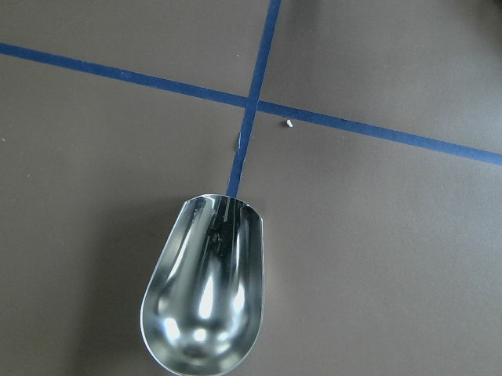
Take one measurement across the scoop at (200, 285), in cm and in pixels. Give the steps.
Actual span ≈ 9.6 cm
Opposite edges: (148, 285), (263, 285)
Span in pixels = 263 − 148 = 115 px
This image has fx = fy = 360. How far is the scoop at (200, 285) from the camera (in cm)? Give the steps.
Distance = focal length × actual span ÷ span in pixels = 360 × 9.6 ÷ 115 = 30.1 cm
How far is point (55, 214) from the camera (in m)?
0.329
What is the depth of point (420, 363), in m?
0.332
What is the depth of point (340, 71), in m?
0.339
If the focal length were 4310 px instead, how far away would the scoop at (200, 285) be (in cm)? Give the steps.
Distance = focal length × actual span ÷ span in pixels = 4310 × 9.6 ÷ 115 = 359.8 cm
